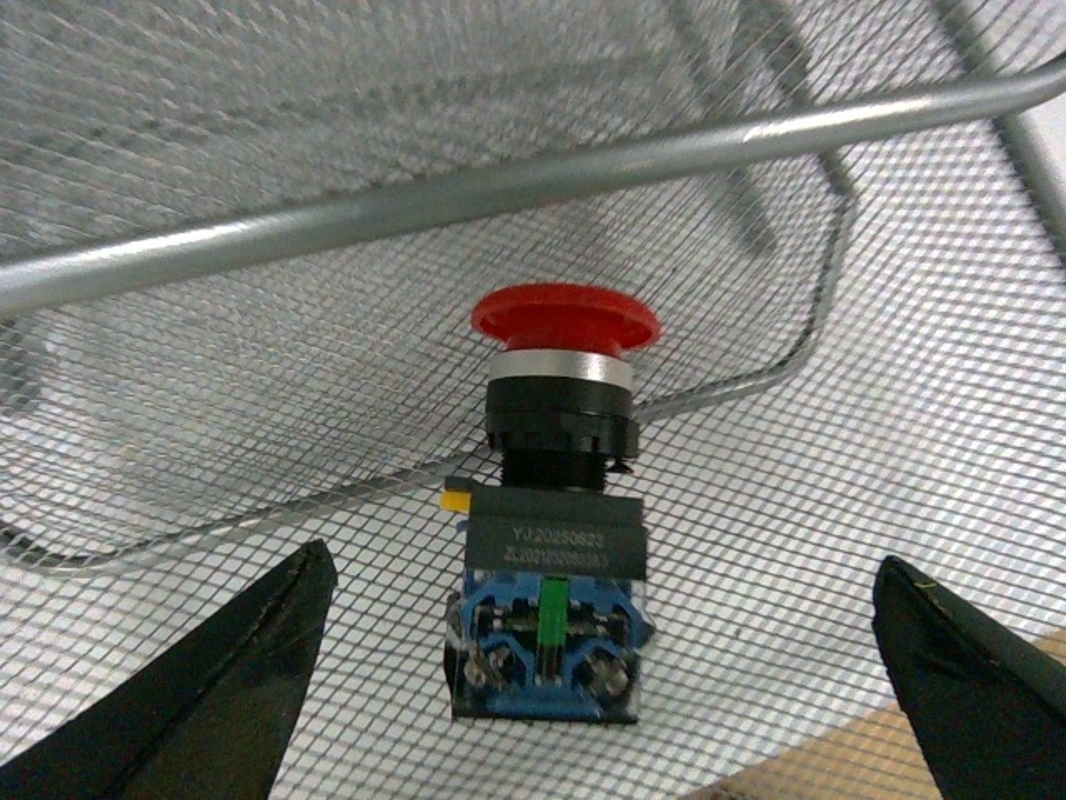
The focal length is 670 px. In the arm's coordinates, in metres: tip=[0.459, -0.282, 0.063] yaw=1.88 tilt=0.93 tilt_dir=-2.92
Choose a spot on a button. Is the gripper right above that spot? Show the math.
Button: at (553, 502)
Going straight down, the gripper lands at: (579, 559)
Error right in the picture: about -0.003 m
Error up in the picture: about 0.009 m
Picture right, in the arm's axes = (cos(yaw), sin(yaw)) = (cos(1.88), sin(1.88)) = (-0.304, 0.953)
Picture up, in the arm's axes = (-sin(yaw), cos(yaw)) = (-0.953, -0.304)
Move = error right * picture right + error up * picture up = -0.003 * (-0.304, 0.953) + 0.009 * (-0.953, -0.304) = (-0.008, -0.006) m
Goal = tip + move = (0.459, -0.282) + (-0.008, -0.006) = (0.451, -0.288) m
Length of the move = sqrt((-0.008)^2 + (-0.006)^2) = 0.010 m
Lined up (within 0.02 m)? 0.010 < 0.02, so yes
